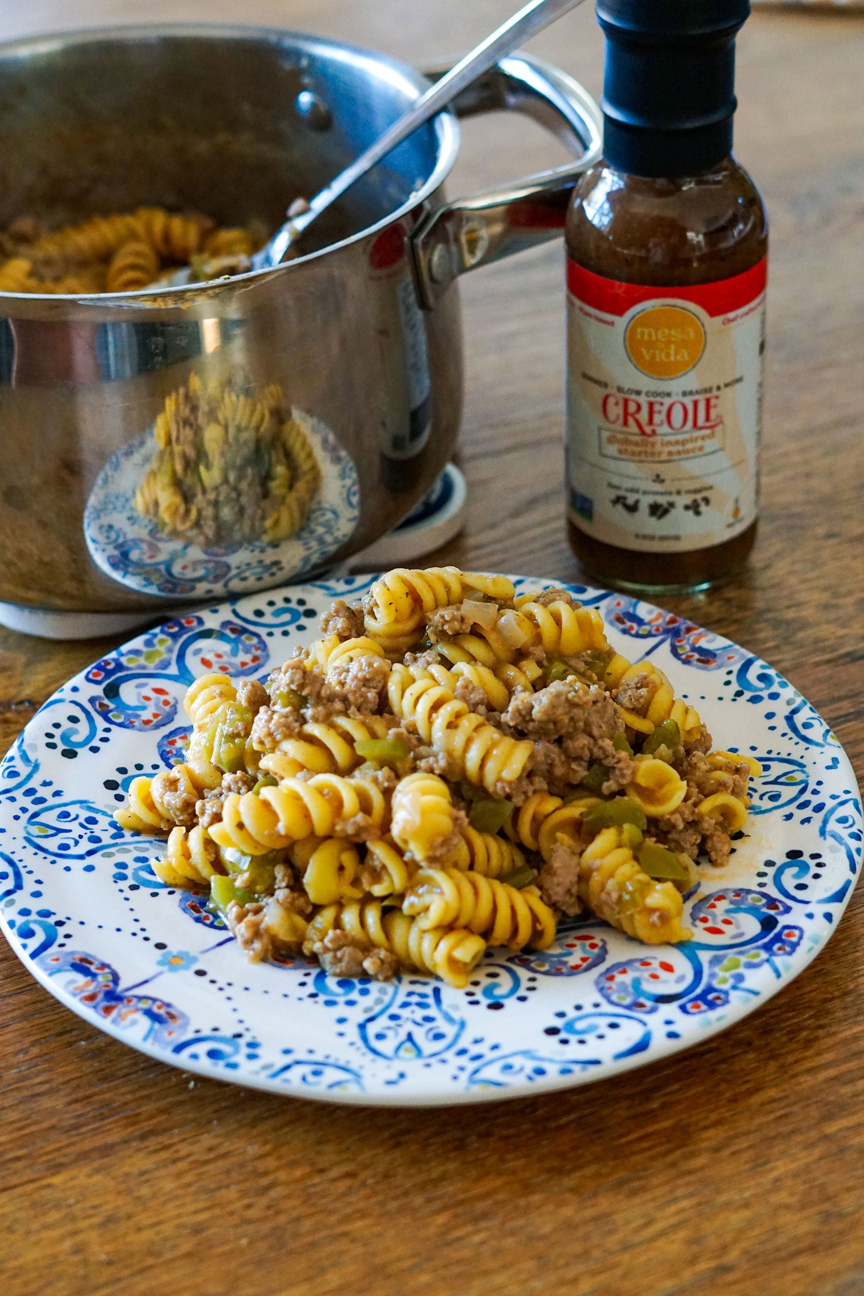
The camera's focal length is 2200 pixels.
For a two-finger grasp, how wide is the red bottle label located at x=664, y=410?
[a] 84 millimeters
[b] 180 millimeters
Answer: [a] 84 millimeters
